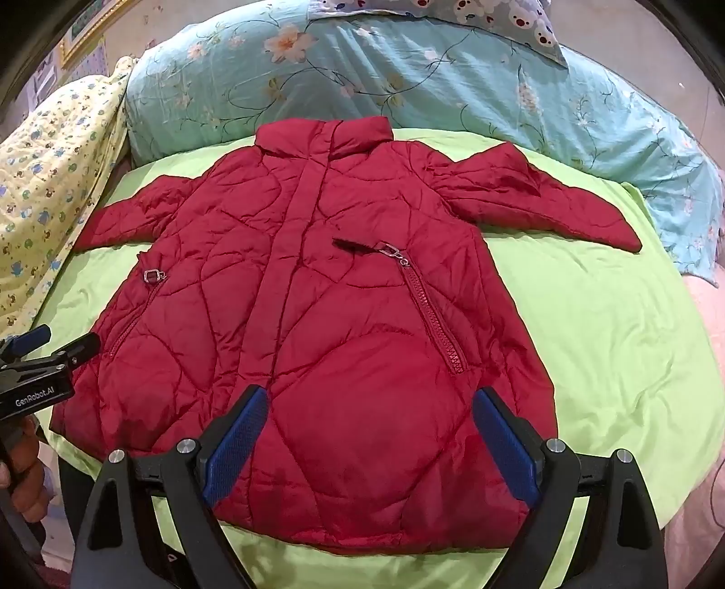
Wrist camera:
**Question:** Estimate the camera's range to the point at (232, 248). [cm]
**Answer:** 29.1

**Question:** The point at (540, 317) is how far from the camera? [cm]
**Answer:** 25.7

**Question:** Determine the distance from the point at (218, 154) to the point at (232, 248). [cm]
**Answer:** 41.1

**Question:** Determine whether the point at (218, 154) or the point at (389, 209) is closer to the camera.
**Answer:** point at (389, 209)

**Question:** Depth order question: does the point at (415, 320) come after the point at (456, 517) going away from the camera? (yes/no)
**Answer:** yes

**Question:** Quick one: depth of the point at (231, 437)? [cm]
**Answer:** 7.3

